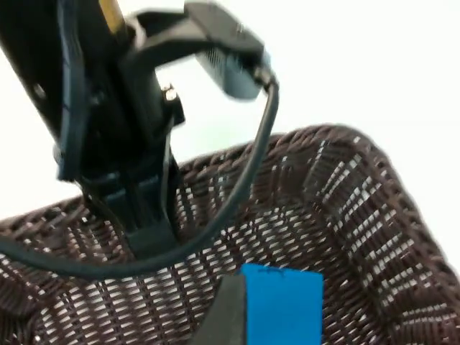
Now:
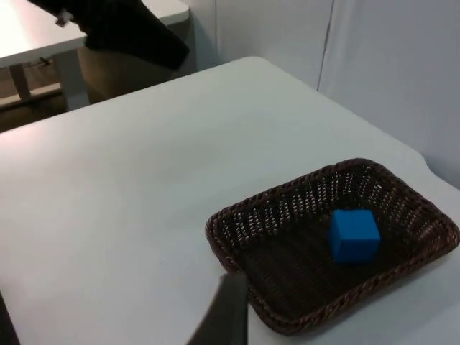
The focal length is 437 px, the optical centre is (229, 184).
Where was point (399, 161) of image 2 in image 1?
out of view
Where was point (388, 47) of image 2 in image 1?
out of view
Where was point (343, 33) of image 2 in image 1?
out of view
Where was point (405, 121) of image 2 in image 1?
out of view
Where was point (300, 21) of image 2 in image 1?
out of view
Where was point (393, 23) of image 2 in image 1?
out of view
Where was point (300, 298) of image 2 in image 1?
out of view
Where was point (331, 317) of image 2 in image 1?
out of view
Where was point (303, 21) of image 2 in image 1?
out of view
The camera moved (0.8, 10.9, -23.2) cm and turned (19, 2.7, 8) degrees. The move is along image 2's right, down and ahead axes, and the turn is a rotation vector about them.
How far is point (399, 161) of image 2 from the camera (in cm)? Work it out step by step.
Same point in image 1: out of view, so can't triangulate
Depth by eye ≈ 77.4 cm
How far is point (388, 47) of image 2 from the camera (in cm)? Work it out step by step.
Same point in image 1: out of view, so can't triangulate
Depth by eye ≈ 76.5 cm
